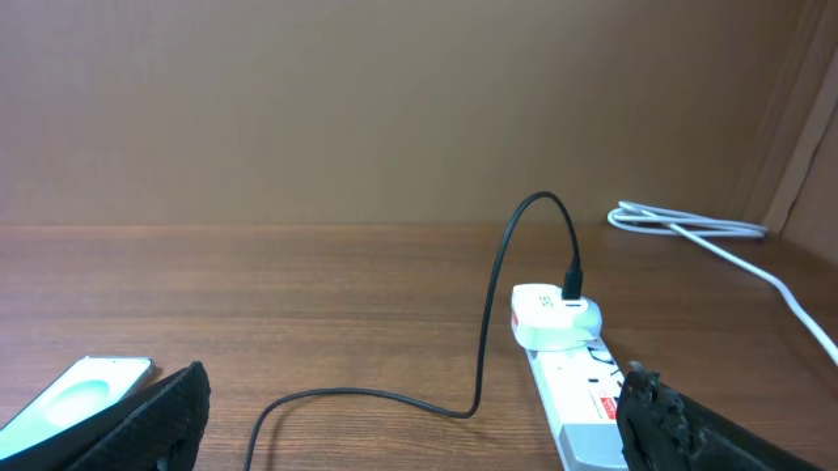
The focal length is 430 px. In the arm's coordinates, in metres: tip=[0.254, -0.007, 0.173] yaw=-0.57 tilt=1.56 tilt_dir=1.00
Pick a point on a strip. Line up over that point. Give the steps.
Strip: pixel (584, 391)
Where the gripper would land: below the image
Gap right in the image ≈ 0.125 m
Gap up in the image ≈ 0.161 m
Image right, in the arm's axes = (cos(yaw), sin(yaw)) = (cos(-0.57), sin(-0.57)) = (0.842, -0.540)
Image up, in the arm's axes = (-sin(yaw), cos(yaw)) = (0.540, 0.842)
Move = gap right * image right + gap up * image up = 0.125 * (0.842, -0.540) + 0.161 * (0.540, 0.842) = (0.192, 0.068) m
Target = tip + move = (0.254, -0.007) + (0.192, 0.068) = (0.446, 0.061) m
Length of the move = sqrt(0.192^2 + 0.068^2) = 0.204 m
Lined up already (within 0.02 m)? 0.204 >= 0.02, so no
